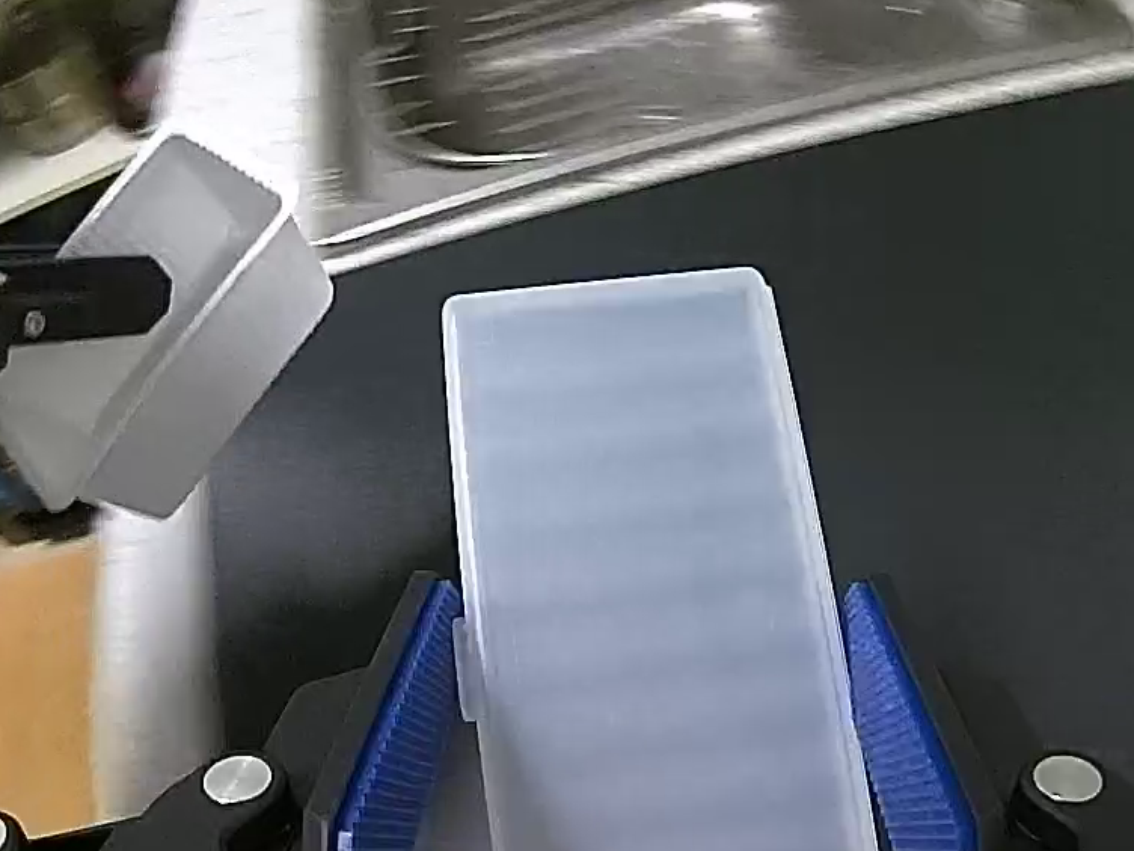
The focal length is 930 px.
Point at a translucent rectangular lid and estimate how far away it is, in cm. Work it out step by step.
Position in the image: (659, 634)
Edges: (465, 685), (837, 625)
Size in the image = sqrt((837 - 465)**2 + (685 - 625)**2) = 377 px
Real size ~ 4.9 cm
Depth = focal length * real size / size in the image = 930 * 4.9 / 377 = 12.1 cm
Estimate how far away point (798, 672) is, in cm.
11.5
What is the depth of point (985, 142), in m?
0.358
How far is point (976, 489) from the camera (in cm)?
27.1
